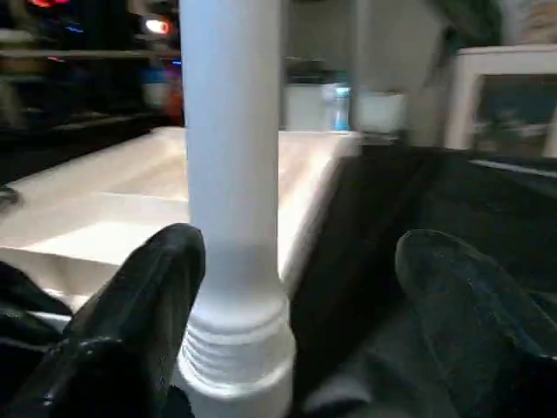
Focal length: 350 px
What's nearer the camera in this picture, point (x=166, y=277) or point (x=301, y=351)? Reply in plain English.
Answer: Depth-wise, of point (x=166, y=277) and point (x=301, y=351), the nearer is point (x=166, y=277).
Point (x=484, y=330) closer than point (x=516, y=267)? Answer yes or no.
Answer: yes
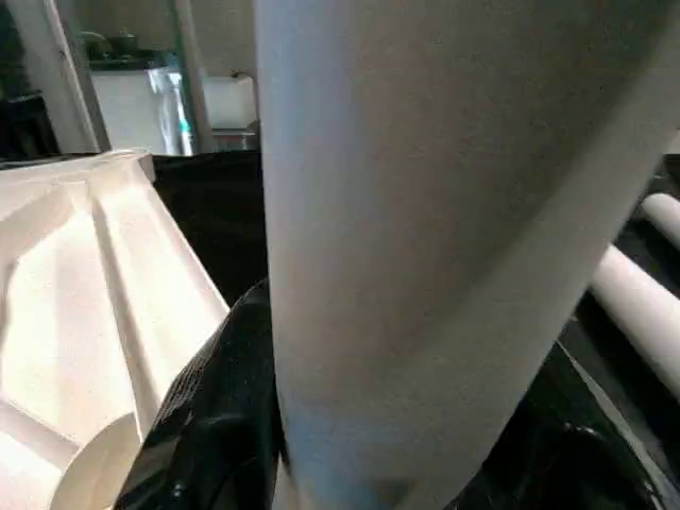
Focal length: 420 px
The leg at (x=426, y=214) closer than point (x=347, y=491)? Answer yes or no.
Answer: yes
